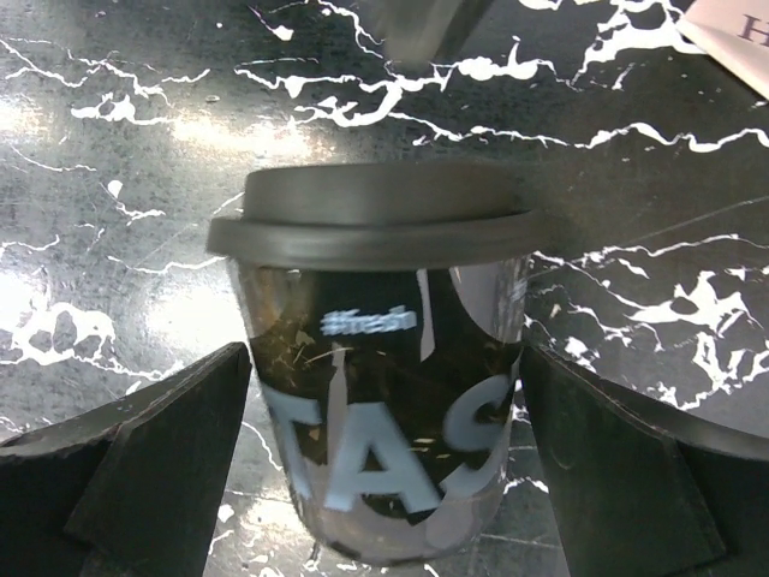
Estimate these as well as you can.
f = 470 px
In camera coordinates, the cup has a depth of 9.7 cm.
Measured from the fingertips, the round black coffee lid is 6.3 cm away.
